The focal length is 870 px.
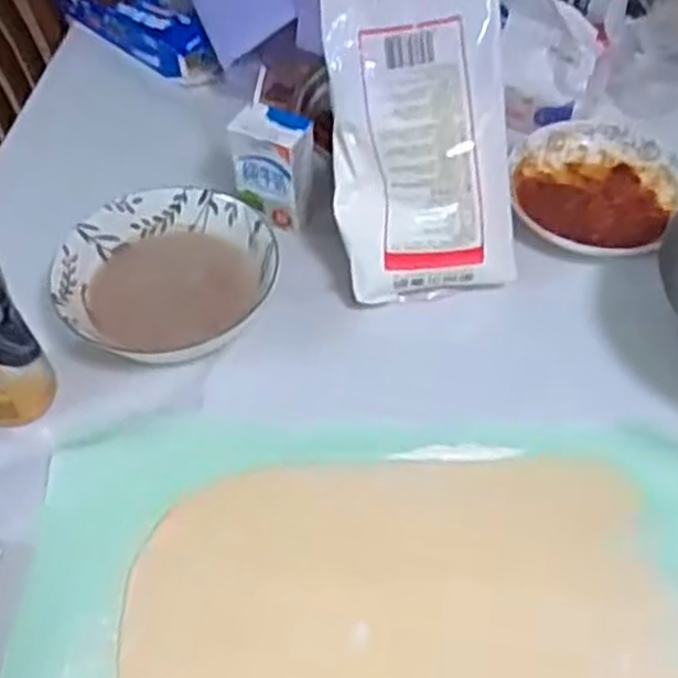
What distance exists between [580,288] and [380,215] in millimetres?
184

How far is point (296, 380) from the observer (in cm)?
70.6

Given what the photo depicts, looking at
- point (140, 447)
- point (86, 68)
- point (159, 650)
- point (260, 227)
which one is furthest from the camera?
point (86, 68)

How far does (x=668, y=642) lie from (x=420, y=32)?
470 mm

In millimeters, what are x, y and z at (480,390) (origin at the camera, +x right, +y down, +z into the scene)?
(117, 43, 713)

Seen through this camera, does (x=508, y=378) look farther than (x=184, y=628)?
Yes

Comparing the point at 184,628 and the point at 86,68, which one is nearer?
the point at 184,628

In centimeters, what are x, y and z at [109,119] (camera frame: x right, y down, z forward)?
(-23.8, -22.8, 90.3)

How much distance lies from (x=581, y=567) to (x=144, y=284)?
1.348 ft

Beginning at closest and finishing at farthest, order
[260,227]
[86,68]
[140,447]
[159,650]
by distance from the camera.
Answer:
1. [159,650]
2. [140,447]
3. [260,227]
4. [86,68]

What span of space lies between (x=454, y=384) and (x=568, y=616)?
0.213 metres

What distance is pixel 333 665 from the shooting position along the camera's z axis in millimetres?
559

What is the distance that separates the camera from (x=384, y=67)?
671mm

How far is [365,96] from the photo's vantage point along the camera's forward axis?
0.676m

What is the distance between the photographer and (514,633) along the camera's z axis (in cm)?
56.9

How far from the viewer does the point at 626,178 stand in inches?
31.29

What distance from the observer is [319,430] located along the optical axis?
69.8cm

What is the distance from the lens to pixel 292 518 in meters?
0.602

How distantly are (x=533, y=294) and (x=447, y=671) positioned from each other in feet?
1.060

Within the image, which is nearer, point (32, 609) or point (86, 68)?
point (32, 609)

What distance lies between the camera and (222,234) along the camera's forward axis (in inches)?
29.58

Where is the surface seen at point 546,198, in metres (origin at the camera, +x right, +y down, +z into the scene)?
(0.187, -0.127, 0.778)
